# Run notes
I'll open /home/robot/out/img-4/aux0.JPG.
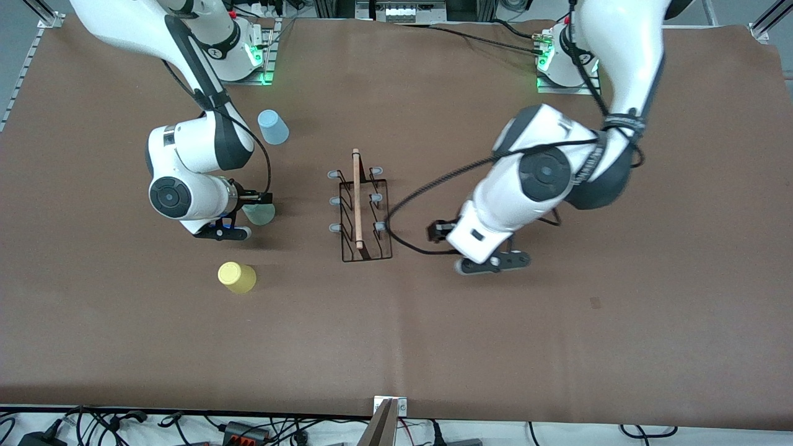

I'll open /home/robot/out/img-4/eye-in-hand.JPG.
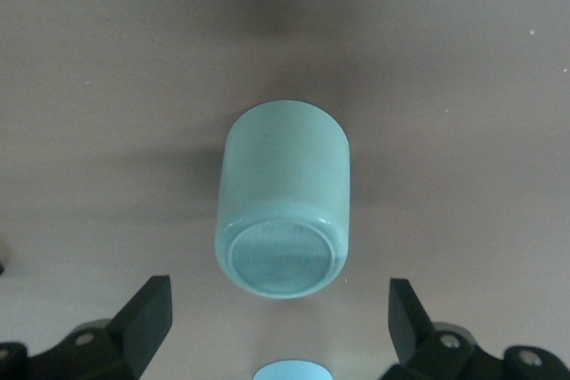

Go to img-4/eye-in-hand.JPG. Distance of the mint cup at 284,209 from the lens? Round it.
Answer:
Somewhere near 14 centimetres.
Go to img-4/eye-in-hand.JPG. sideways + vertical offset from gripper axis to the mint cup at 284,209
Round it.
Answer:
0 centimetres to the right and 4 centimetres up should do it.
